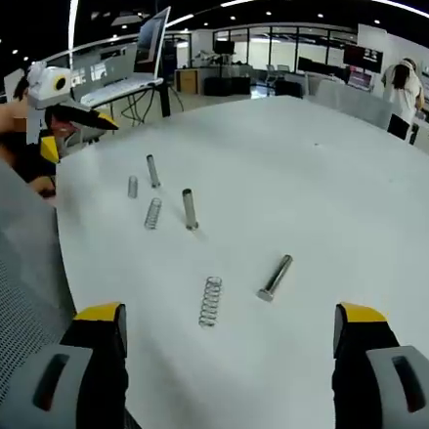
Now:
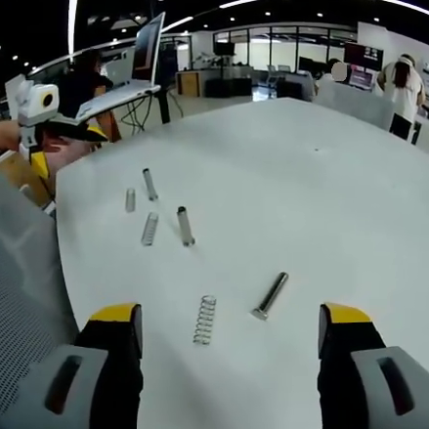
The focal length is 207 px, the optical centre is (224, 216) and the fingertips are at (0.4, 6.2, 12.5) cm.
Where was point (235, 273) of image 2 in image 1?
[238, 256]
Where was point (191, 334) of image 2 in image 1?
[196, 315]
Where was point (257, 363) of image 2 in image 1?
[264, 342]
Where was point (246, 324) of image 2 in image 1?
[252, 305]
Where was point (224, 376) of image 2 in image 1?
[231, 356]
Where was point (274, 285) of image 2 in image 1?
[278, 267]
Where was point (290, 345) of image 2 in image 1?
[296, 328]
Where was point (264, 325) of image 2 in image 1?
[269, 307]
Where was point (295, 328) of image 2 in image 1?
[300, 309]
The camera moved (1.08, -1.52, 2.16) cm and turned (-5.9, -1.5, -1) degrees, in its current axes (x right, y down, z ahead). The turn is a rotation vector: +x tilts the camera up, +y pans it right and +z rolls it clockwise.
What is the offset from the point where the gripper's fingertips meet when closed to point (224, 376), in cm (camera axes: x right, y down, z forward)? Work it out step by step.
Same point in image 1: (231, 356)
Lens distortion: too large to triangulate
Depth by eye: about 14.8 cm
Right of the camera: about 0.0 cm
Down from the camera: about 14.7 cm
Offset = (right, down, depth) - fingertips = (0.0, 14.7, 14.8) - (0.4, 6.2, 12.5) = (-0.4, 8.5, 2.3) cm
If I closed now, would that point be between the fingertips? no
